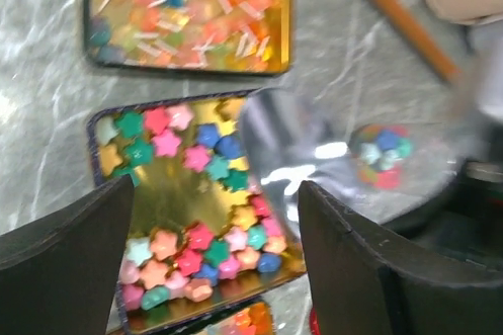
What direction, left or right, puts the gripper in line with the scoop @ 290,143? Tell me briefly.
Should be right.
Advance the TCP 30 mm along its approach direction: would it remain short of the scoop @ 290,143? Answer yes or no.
yes
